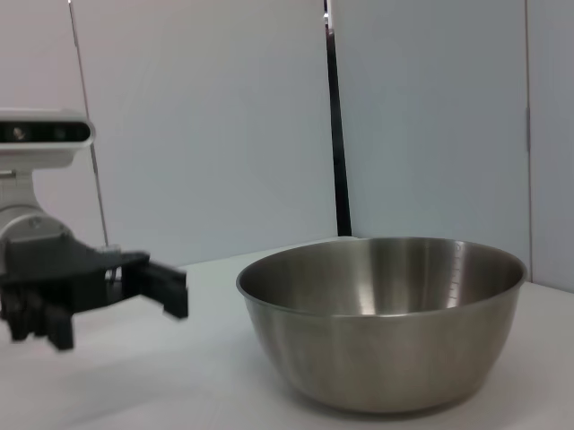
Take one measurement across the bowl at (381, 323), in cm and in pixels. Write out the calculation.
Physical size ≈ 17.9 cm
Edge pixels: (253, 325), (510, 325)
Size in the image = 510 - 253 = 257 px
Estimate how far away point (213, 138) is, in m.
0.877
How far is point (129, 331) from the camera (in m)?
0.605
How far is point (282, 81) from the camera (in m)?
0.921
